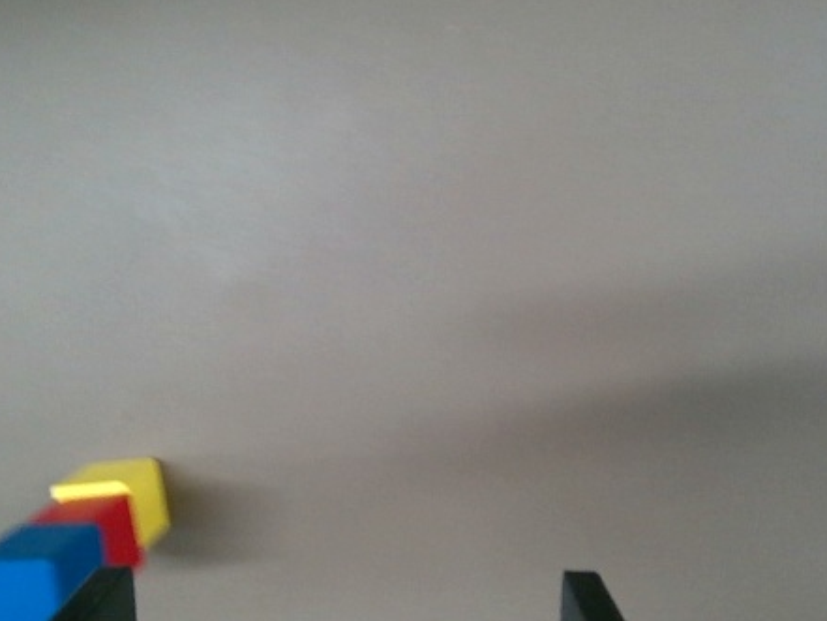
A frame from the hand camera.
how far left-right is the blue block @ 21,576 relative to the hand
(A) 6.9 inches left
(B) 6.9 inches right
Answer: A
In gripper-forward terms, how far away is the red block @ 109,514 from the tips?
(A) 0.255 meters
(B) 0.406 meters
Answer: A
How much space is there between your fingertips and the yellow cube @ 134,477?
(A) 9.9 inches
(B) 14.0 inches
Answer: B
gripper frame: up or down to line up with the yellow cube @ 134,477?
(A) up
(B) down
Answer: B
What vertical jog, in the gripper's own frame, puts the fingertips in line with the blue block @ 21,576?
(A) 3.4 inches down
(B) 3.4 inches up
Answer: A
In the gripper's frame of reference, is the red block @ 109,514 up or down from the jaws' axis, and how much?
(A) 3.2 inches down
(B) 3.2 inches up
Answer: A
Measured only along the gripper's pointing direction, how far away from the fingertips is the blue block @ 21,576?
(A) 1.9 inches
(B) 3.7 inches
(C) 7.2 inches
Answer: C
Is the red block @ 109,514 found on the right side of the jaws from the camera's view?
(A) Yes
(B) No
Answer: B
